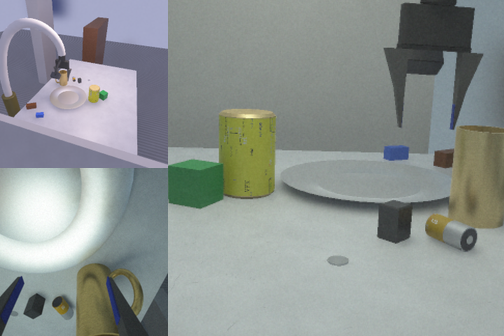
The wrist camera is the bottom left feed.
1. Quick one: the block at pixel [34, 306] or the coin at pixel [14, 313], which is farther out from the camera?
My answer is the coin.
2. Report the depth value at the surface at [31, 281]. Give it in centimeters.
About 24.1 centimeters from the camera.
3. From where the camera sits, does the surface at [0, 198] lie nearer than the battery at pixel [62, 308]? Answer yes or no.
Yes
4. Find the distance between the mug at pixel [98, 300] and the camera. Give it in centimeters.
The depth is 15.9 centimeters.
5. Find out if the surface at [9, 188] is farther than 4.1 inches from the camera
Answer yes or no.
Yes
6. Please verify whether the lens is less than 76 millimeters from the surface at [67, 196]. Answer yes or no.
No
